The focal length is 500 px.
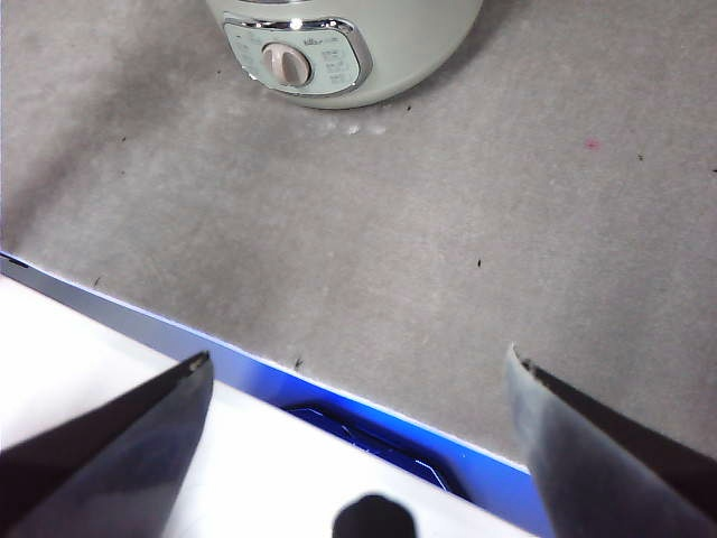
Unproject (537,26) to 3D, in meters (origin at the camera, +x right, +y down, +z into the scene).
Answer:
(0.152, -0.216, 0.454)

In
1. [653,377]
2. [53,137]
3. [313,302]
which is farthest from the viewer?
[53,137]

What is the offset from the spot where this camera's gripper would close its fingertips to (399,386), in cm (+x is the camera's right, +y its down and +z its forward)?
(2.2, 5.7, 24.6)

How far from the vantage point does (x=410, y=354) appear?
0.375 m

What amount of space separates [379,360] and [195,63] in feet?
1.238

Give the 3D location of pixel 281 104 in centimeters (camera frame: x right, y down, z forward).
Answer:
(-8.3, -15.8, 49.1)

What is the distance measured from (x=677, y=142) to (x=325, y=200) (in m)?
0.280

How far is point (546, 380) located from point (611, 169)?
1.078 ft

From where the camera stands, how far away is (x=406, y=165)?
1.429ft

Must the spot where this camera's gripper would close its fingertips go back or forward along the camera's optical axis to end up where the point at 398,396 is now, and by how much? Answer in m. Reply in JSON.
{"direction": "forward", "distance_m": 0.243}

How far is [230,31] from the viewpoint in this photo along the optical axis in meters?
0.394

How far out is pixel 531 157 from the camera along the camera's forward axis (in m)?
0.410

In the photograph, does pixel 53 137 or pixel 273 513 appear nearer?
pixel 273 513

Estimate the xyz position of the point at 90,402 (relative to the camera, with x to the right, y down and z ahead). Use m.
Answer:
(-0.228, 0.111, 0.417)

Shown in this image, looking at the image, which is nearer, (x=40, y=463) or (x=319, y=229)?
(x=40, y=463)

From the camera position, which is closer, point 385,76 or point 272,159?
point 385,76

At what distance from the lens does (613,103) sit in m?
0.410

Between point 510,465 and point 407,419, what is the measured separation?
0.074 meters

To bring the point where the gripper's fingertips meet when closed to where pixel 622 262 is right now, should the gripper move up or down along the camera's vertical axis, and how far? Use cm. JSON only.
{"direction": "up", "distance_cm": 3.3}

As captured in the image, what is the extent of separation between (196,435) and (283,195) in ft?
1.159

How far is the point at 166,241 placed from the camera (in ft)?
1.519

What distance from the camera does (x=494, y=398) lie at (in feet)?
1.151

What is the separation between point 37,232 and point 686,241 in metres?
0.568

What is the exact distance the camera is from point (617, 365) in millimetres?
340

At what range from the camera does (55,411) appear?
421 mm

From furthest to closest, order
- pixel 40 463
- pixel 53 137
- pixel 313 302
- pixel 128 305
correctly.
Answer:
pixel 53 137 → pixel 128 305 → pixel 313 302 → pixel 40 463

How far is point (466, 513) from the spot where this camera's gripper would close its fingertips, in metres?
0.247
